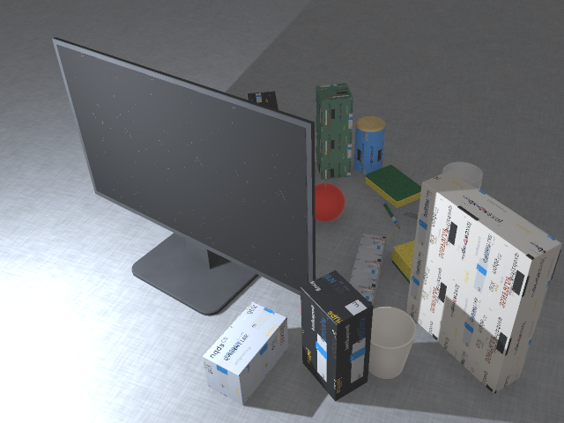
Is the box @ (x=334, y=130) more than 2 ft from where the picture was taken? Reply YES or NO. YES
How far is the can @ (x=369, y=144) from where the picture was taken? No need to be exact. 5 ft
how far behind the monitor @ (x=197, y=176), depth-wise, is pixel (x=517, y=3)? No need to be exact. 4 ft
Looking from the camera, how much further away is pixel (x=528, y=21) than pixel (x=284, y=330)? No need to be exact. 4 ft
